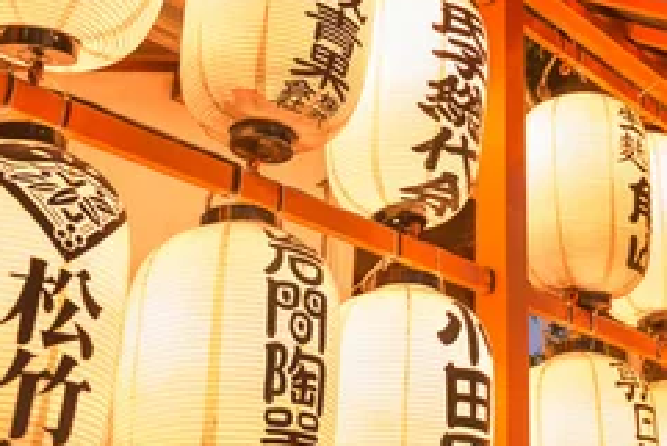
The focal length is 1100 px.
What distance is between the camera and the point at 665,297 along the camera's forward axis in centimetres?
492

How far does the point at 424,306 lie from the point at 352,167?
0.59 metres

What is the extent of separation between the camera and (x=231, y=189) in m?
3.51

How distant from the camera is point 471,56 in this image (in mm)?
3951

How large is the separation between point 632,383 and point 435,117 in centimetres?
135

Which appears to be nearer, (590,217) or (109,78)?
(590,217)

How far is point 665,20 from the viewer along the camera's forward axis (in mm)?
5220

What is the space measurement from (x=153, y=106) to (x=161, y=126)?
15 cm

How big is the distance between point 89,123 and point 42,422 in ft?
3.58

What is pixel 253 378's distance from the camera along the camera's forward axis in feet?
9.33

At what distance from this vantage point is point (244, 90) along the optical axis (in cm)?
311

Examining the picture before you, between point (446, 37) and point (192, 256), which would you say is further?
point (446, 37)

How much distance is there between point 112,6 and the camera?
280cm

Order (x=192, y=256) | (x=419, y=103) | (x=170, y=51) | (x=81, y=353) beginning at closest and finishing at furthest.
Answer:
(x=81, y=353) < (x=192, y=256) < (x=419, y=103) < (x=170, y=51)

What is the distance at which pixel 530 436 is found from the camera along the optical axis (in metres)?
4.16

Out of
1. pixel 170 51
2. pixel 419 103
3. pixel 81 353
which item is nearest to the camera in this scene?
pixel 81 353

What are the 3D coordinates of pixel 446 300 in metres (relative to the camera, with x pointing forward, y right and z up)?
(3.54, 0.37, -0.25)

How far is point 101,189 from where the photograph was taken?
270cm

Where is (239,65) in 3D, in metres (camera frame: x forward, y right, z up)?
(3.12, -0.26, 0.45)

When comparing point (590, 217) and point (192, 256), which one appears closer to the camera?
point (192, 256)

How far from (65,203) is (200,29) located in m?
0.82

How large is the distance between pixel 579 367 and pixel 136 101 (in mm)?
3467

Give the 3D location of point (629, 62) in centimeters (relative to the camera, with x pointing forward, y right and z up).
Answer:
(575, 159, 86)
